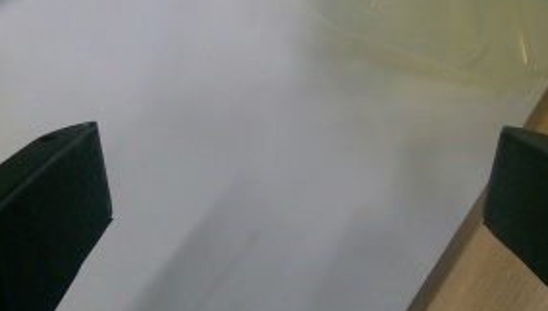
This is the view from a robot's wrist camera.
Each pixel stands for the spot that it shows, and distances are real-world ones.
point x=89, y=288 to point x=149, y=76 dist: 7.9 cm
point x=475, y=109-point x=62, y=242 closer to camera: Point x=62, y=242
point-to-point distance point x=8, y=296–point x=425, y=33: 15.4 cm
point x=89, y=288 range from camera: 12.1 cm
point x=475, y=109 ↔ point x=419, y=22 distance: 4.3 cm
